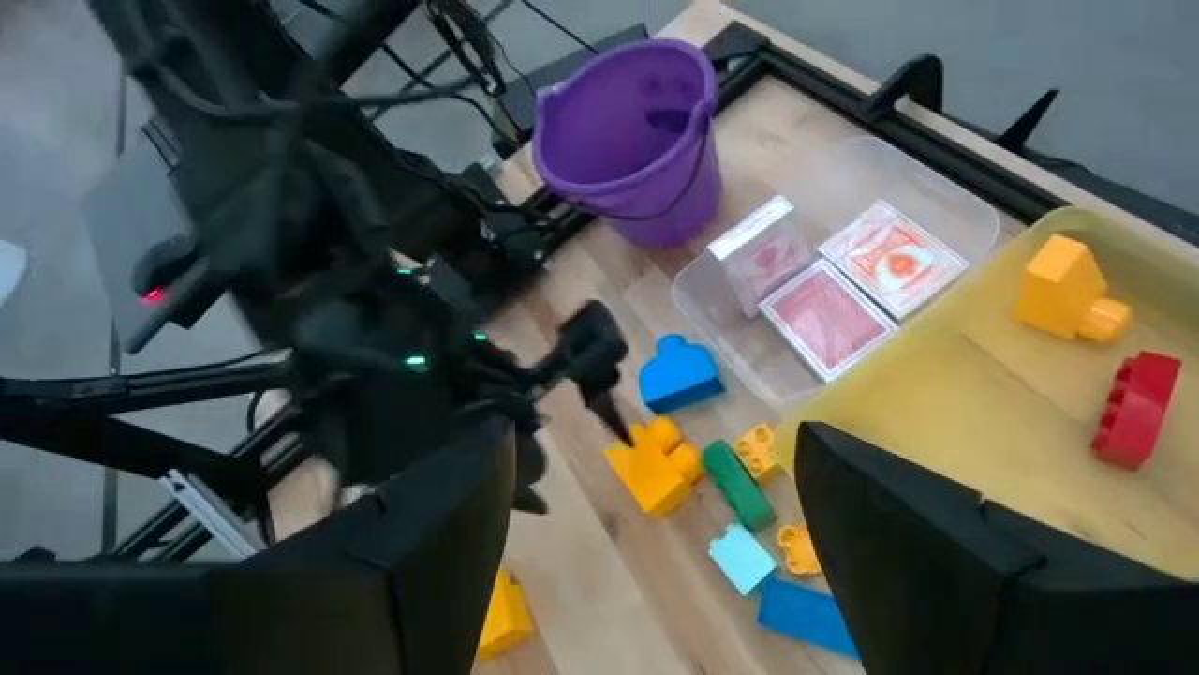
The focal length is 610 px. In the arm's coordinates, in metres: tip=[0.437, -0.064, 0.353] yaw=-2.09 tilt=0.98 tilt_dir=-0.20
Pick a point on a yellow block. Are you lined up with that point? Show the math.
Yellow block: pixel (1068, 291)
Spot straight below the gripper: (858, 635)
Gap right in the picture ≈ 0.169 m
Gap up in the picture ≈ 0.183 m
Picture right, in the arm's axes = (cos(yaw), sin(yaw)) = (cos(-2.09), sin(-2.09)) = (-0.496, -0.868)
Picture up, in the arm's axes = (-sin(yaw), cos(yaw)) = (0.868, -0.496)
Move = gap right * picture right + gap up * picture up = 0.169 * (-0.496, -0.868) + 0.183 * (0.868, -0.496) = (0.075, -0.237) m
New position = tip + move = (0.437, -0.064) + (0.075, -0.237) = (0.512, -0.301) m
Length of the move = sqrt(0.075^2 + (-0.237)^2) = 0.249 m
Lined up (within 0.02 m)? 0.249 >= 0.02, so no
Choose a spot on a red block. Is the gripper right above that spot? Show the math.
Red block: pixel (1134, 405)
Spot straight below the gripper: (858, 635)
Gap right in the picture ≈ 0.178 m
Gap up in the picture ≈ 0.109 m
Picture right, in the arm's axes = (cos(yaw), sin(yaw)) = (cos(-2.09), sin(-2.09)) = (-0.496, -0.868)
Picture up, in the arm's axes = (-sin(yaw), cos(yaw)) = (0.868, -0.496)
Move = gap right * picture right + gap up * picture up = 0.178 * (-0.496, -0.868) + 0.109 * (0.868, -0.496) = (0.006, -0.209) m
New position = tip + move = (0.437, -0.064) + (0.006, -0.209) = (0.443, -0.273) m
Length of the move = sqrt(0.006^2 + (-0.209)^2) = 0.209 m
Lined up (within 0.02 m)? 0.209 >= 0.02, so no
